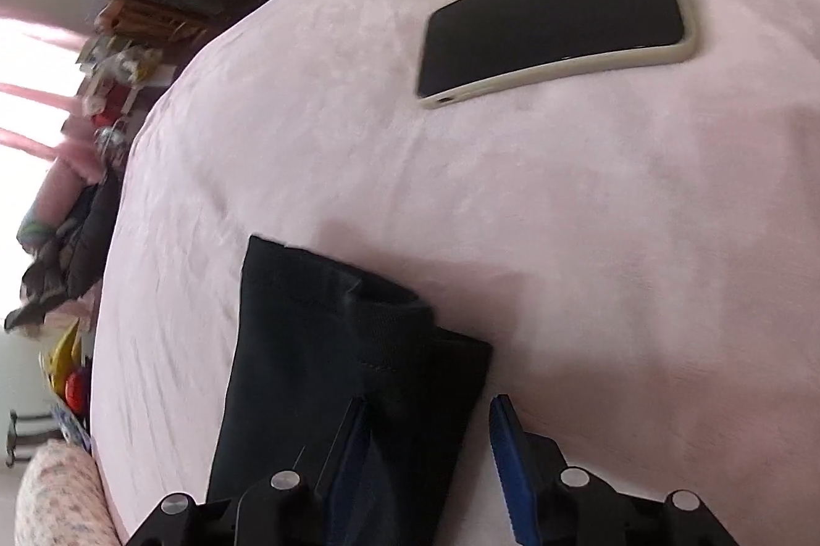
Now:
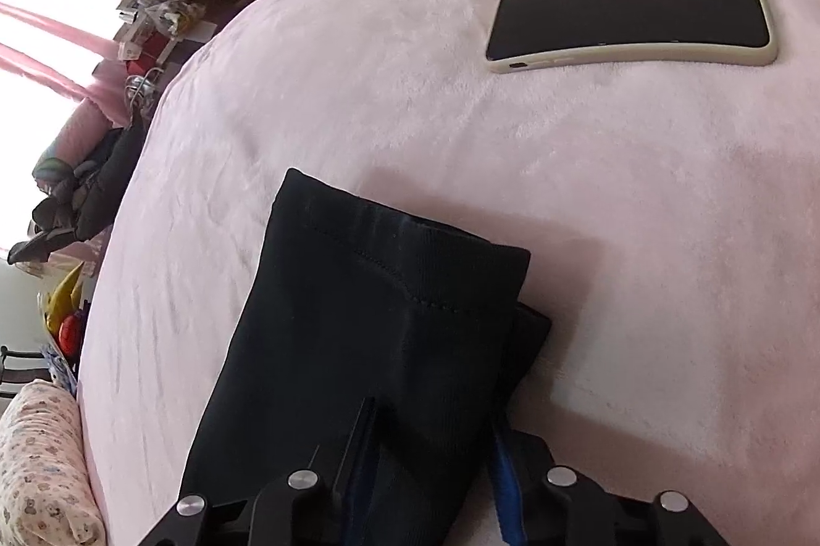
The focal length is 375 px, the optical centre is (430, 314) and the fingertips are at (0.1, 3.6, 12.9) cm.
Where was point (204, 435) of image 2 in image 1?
[217, 477]
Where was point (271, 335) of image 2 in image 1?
[260, 383]
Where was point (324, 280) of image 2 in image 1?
[296, 337]
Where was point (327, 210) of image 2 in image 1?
[290, 277]
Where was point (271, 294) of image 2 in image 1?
[254, 352]
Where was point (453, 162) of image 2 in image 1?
[393, 208]
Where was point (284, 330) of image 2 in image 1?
[271, 384]
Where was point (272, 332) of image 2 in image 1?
[261, 380]
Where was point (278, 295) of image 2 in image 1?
[260, 352]
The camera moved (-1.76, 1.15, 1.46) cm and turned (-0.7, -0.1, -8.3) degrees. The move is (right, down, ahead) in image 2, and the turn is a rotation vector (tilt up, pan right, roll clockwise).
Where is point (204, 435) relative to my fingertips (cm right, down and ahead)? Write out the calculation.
In image 1: (217, 477)
Lens distortion: too large to triangulate
Depth by eye ≈ 16.8 cm
Right of the camera ≈ -12.1 cm
Down from the camera ≈ 6.5 cm
Offset = (right, down, depth) - fingertips = (-12.1, 6.5, 16.8) - (0.1, 3.6, 12.9) = (-12.2, 2.9, 3.9) cm
Between the fingers? no
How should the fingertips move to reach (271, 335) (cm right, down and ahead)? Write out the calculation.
In image 1: (260, 383)
Lens distortion: too large to triangulate
Depth by eye ≈ 15.4 cm
Right of the camera ≈ -6.9 cm
Down from the camera ≈ 0.9 cm
Offset = (right, down, depth) - fingertips = (-6.9, 0.9, 15.4) - (0.1, 3.6, 12.9) = (-7.0, -2.7, 2.5) cm
Between the fingers? no
